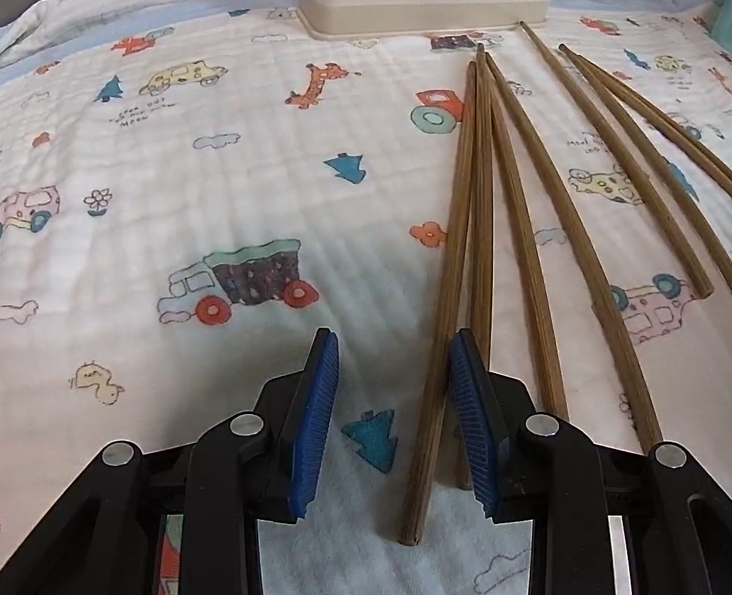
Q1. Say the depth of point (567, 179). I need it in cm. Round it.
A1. It's 18 cm away.

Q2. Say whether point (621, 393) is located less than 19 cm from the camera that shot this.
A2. Yes.

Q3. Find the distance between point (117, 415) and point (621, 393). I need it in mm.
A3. Straight line: 162 mm.

